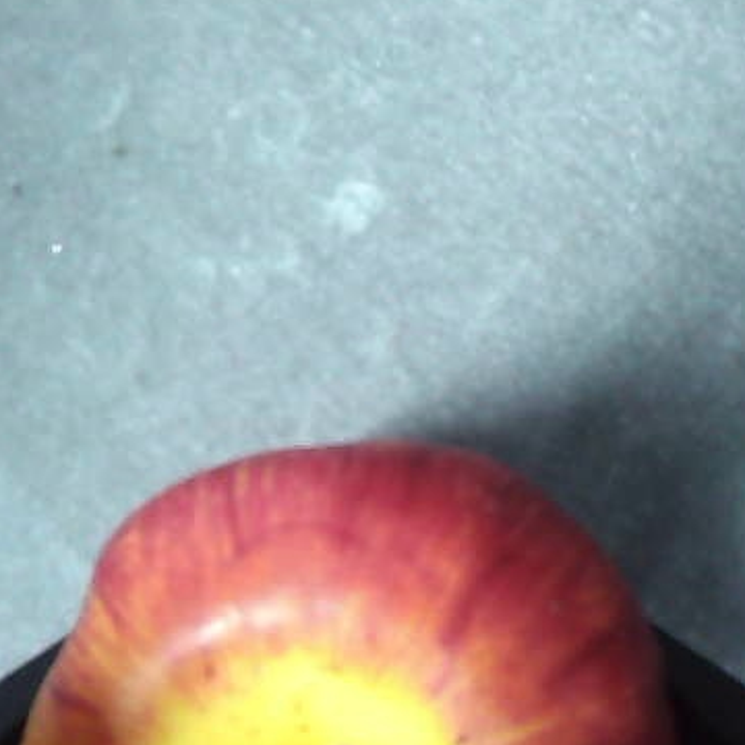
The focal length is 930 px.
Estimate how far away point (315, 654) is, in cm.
8.0
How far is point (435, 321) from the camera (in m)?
0.149
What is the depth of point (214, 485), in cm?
9.0
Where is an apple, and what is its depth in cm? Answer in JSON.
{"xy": [354, 692], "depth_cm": 7.9}
